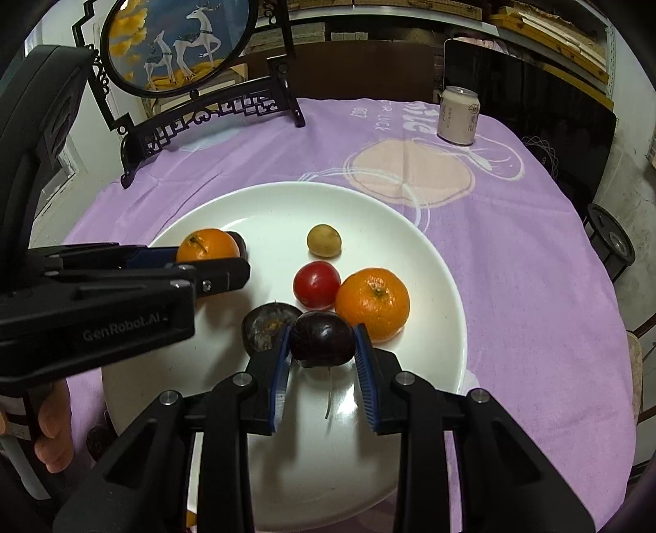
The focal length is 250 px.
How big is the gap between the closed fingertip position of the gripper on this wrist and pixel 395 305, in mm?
42

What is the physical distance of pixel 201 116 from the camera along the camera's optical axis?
1.315ft

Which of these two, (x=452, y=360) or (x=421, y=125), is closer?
(x=452, y=360)

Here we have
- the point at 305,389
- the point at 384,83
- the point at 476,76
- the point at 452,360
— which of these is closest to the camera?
the point at 452,360

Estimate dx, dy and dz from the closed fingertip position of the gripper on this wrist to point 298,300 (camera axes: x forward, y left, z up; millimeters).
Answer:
(34, 18, 15)

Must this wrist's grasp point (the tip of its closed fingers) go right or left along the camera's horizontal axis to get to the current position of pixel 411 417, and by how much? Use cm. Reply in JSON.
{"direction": "right", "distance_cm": 2.3}

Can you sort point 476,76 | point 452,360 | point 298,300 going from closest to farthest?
point 452,360
point 298,300
point 476,76

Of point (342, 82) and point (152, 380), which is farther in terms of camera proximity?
point (342, 82)

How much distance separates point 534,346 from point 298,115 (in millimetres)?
475

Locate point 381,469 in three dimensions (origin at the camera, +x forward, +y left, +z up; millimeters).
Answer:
(103, -31, -110)

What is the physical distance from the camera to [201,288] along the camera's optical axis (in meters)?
0.104

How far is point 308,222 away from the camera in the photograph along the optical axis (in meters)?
0.219

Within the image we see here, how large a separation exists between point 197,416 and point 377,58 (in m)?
1.164

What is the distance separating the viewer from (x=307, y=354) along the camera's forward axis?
0.106 metres

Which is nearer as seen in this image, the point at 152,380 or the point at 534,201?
the point at 152,380

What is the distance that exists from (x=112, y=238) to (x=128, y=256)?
9.31 inches

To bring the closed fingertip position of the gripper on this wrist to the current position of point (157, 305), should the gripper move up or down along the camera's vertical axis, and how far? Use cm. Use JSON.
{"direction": "up", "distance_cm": 2.5}

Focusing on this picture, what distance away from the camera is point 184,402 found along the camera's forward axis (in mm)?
65

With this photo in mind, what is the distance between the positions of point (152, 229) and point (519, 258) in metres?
0.401

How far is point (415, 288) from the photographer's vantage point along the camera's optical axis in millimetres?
163

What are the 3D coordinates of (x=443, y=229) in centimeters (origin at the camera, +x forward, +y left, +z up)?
(21.4, -10.9, 3.6)

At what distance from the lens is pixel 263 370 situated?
0.084 meters

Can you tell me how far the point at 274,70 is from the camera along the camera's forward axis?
1.200 feet

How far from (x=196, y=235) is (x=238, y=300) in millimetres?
66

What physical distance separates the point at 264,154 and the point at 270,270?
231mm

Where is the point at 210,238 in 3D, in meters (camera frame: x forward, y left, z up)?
(0.135, 0.066, 0.017)

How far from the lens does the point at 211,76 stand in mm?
337
